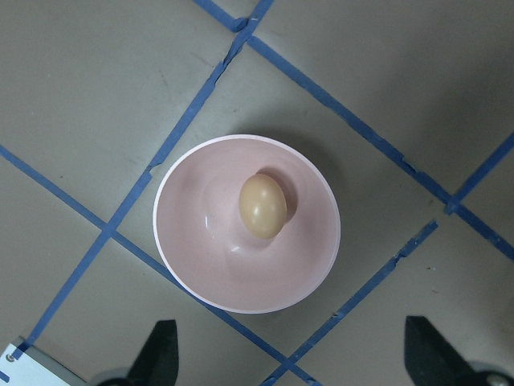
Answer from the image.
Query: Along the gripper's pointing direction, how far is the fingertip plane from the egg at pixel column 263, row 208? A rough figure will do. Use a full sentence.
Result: The gripper's remaining advance to be level with the egg at pixel column 263, row 208 is 16 cm.
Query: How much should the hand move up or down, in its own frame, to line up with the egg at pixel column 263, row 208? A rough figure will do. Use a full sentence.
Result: The gripper's vertical error to the egg at pixel column 263, row 208, expressed in its own frame, is 3 cm up.
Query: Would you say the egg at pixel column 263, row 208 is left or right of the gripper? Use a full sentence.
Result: Measured against the claw, the egg at pixel column 263, row 208 lies left.
